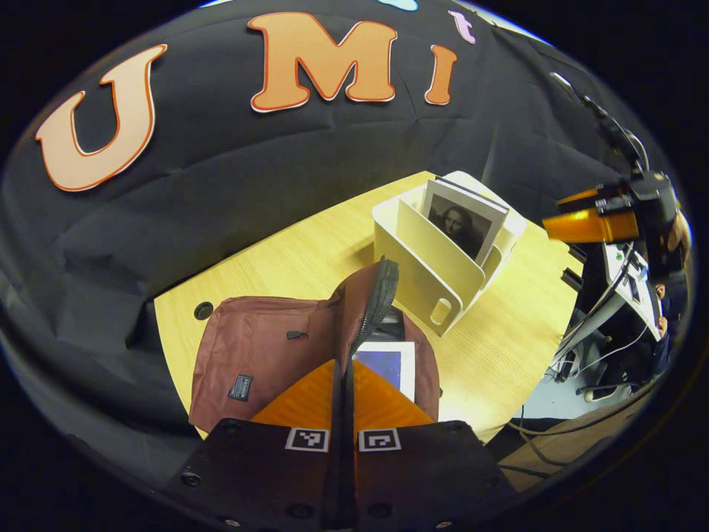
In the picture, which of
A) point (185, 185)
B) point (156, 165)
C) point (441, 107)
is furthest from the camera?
point (441, 107)

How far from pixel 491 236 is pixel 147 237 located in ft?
2.247

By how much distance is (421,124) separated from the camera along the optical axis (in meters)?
0.634

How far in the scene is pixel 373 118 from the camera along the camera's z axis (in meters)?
0.509

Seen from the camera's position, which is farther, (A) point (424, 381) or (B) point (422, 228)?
(B) point (422, 228)

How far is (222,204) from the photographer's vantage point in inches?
17.59

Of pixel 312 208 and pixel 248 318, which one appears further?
pixel 312 208

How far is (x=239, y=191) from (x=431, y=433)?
543mm

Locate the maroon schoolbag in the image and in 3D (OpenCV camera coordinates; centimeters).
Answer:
(249, 355), at (-17.3, 17.0, 34.2)

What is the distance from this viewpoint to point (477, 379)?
36.1 cm

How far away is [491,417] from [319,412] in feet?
1.422

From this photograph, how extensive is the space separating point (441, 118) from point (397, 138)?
9.48 inches

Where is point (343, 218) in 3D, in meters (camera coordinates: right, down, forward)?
(-0.031, -0.163, 0.698)

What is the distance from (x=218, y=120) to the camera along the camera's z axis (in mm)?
286

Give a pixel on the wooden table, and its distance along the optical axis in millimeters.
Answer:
[309,251], 609 millimeters

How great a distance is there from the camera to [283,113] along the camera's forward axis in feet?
1.179

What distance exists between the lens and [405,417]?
0.264 feet

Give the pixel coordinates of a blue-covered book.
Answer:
(386, 366)

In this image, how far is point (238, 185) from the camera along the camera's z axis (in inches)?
17.28

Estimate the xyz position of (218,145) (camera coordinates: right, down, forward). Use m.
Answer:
(-0.246, -0.257, 0.333)
